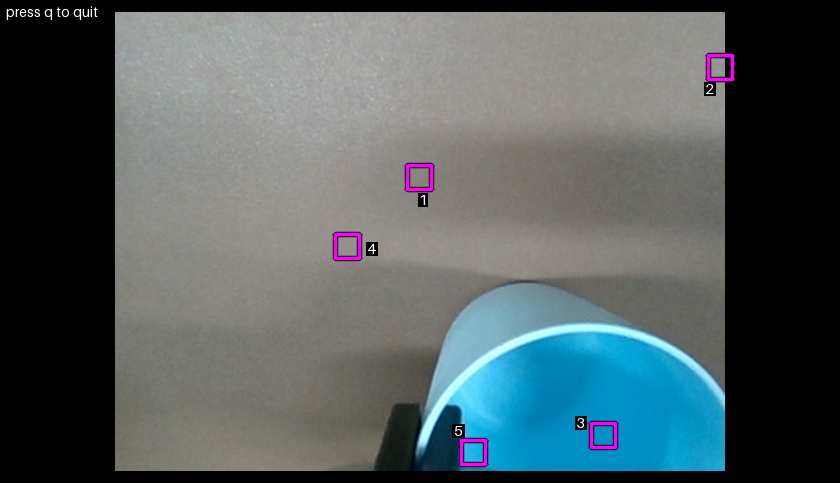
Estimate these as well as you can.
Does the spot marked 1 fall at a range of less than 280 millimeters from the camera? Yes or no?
Yes.
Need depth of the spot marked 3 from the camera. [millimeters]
195 millimeters.
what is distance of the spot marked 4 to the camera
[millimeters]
215 millimeters.
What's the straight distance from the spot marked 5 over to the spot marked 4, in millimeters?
82 millimeters.
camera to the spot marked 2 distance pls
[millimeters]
191 millimeters.
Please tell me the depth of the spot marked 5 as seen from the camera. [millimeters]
208 millimeters.
